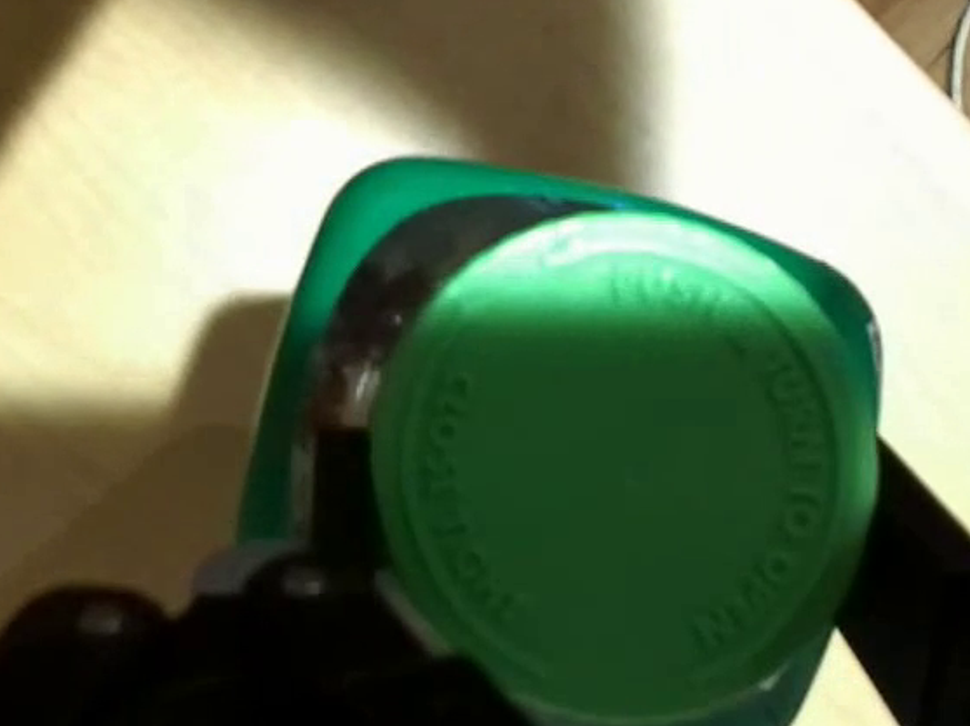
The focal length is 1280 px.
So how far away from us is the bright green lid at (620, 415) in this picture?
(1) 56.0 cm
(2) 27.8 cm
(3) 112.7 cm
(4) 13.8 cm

(4)

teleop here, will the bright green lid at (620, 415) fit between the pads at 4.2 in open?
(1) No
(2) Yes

(2)

